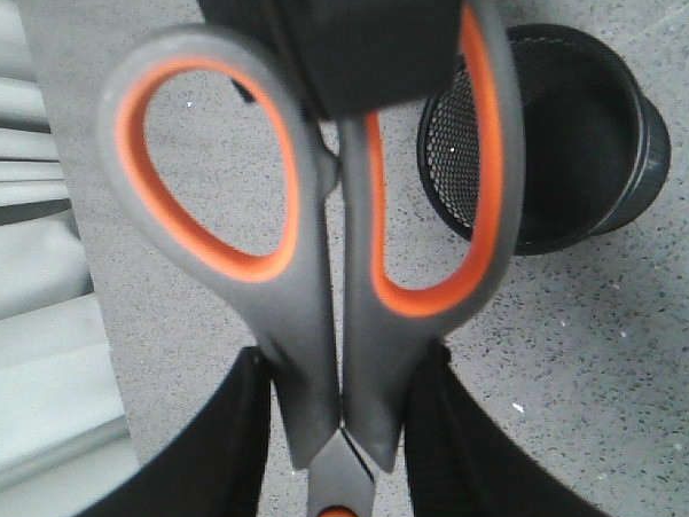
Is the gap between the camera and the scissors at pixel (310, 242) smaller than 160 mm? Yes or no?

Yes.

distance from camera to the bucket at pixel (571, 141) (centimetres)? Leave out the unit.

29.6

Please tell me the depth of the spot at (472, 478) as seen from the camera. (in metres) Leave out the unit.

0.073

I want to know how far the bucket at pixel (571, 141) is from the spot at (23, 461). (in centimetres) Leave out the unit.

49.5

